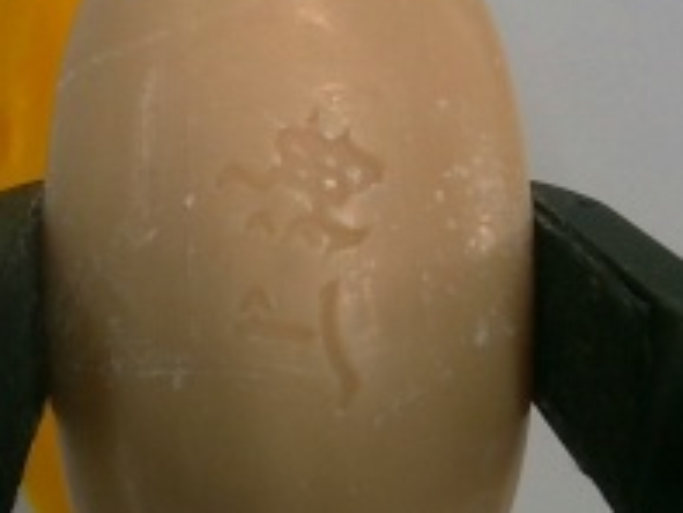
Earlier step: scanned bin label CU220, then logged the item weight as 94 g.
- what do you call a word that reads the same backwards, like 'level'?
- It's called a palindrome.
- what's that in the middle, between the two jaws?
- It's a beige, rounded bar that looks like soap, with a design pressed into it.
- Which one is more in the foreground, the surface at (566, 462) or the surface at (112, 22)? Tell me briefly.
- The surface at (112, 22), it seems.
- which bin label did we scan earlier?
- The bin label scanned was CU220.
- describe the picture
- A close-up of a tan, soap-like bar with an embossed mark, sitting between two dark gripper jaws, with something yellow-orange behind it on the left.
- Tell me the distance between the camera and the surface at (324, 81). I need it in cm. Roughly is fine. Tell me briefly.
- 7 cm.
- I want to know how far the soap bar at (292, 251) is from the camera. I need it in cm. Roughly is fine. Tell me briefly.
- Depth: 7 cm.
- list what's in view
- Beige soap bar, two dark gripper jaws, yellow-orange object, pale grey background
